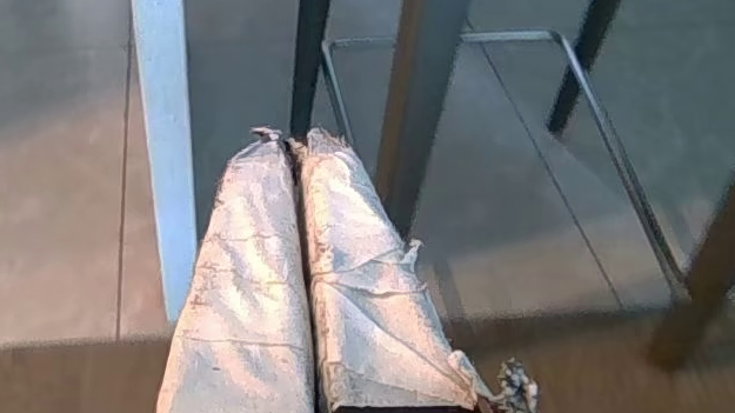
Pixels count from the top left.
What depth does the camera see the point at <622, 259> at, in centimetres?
104 cm

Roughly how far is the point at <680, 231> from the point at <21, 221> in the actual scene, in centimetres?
87 cm

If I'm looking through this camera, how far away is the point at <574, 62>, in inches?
43 in

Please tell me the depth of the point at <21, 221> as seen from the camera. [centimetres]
95 cm

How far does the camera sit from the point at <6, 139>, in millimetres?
1054 mm

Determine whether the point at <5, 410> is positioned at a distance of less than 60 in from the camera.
Yes

